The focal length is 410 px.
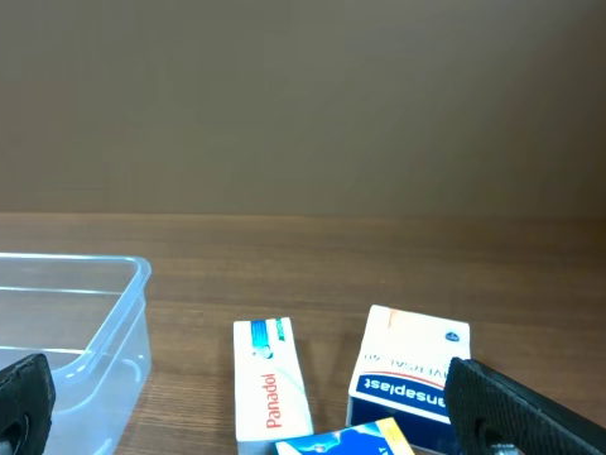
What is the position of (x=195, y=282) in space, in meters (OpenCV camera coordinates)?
(-0.126, 0.064, 0.465)

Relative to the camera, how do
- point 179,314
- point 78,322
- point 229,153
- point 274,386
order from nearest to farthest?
1. point 274,386
2. point 78,322
3. point 179,314
4. point 229,153

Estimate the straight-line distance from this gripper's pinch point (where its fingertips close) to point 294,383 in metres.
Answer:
0.23

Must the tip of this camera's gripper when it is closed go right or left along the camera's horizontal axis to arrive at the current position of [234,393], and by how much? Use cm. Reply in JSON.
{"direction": "left", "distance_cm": 4.5}

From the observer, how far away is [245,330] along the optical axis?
36.3cm

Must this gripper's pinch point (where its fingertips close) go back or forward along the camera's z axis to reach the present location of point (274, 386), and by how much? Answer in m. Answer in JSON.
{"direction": "forward", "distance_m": 0.212}

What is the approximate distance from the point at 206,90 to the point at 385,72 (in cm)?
24.1

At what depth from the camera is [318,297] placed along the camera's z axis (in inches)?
17.63

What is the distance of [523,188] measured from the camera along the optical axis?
2.043 ft

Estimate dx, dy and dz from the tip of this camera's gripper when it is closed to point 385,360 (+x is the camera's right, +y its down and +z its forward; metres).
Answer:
(0.072, 0.067, 0.225)

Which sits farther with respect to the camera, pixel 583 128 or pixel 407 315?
pixel 583 128

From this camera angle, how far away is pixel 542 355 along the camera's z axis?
37.9 cm

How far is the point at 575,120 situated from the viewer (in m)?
0.58

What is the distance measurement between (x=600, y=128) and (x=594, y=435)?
0.65 m

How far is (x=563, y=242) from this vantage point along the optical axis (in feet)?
1.89

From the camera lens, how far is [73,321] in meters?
0.34

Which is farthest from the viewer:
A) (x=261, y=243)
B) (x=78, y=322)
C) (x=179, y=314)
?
(x=261, y=243)

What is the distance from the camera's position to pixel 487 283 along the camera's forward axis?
0.48m

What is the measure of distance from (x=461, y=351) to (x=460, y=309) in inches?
4.56

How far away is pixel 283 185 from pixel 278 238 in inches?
3.62

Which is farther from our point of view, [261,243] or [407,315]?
[261,243]

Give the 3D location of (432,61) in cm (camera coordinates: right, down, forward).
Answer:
(16.4, -21.3, 54.2)

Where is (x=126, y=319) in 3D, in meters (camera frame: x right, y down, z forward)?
(-0.112, 0.058, 0.250)

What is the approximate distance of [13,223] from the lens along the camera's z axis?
60.2 centimetres

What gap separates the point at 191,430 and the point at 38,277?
0.17 m

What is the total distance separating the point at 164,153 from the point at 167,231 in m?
0.12

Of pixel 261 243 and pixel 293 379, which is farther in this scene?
pixel 261 243
